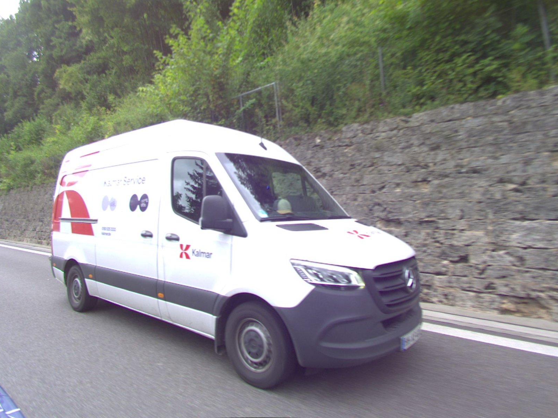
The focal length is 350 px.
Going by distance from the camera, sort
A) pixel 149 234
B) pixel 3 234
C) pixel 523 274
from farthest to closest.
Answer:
1. pixel 3 234
2. pixel 523 274
3. pixel 149 234

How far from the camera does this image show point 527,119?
522 cm

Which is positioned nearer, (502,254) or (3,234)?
(502,254)

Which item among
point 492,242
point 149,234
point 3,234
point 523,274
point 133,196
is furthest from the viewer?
point 3,234

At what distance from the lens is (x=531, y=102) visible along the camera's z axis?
5.21 m

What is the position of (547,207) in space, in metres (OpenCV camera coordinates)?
(3.54, -0.02, 4.83)

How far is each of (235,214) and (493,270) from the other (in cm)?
367

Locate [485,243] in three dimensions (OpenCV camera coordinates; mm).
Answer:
(2949, 477, 5157)

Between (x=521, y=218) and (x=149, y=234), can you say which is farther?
(x=521, y=218)

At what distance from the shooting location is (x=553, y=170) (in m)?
4.88

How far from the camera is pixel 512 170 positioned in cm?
518

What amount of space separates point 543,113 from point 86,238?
22.0 feet

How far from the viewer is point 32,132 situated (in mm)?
29004

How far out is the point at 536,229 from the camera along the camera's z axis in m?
4.83

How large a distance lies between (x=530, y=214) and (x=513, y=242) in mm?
431

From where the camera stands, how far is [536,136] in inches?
200

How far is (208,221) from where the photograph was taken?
4.14m

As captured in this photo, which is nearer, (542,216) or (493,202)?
(542,216)

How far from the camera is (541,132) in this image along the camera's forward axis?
506cm

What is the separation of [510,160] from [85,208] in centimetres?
617

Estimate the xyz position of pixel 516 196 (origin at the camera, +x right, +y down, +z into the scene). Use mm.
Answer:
(3292, -173, 5037)

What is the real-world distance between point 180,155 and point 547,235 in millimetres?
5179

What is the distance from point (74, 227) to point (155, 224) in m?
2.03
